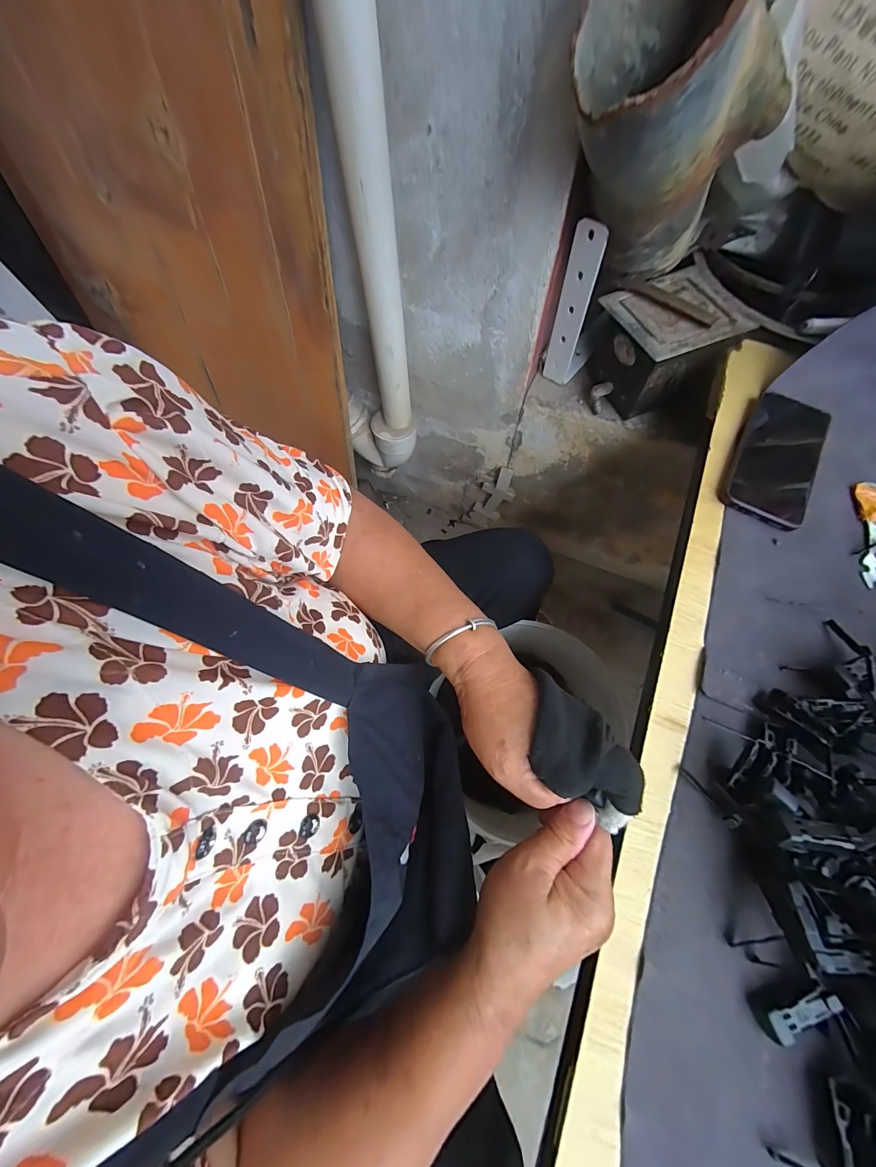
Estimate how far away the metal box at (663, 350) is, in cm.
51.3
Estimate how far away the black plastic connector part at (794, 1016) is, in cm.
23.9
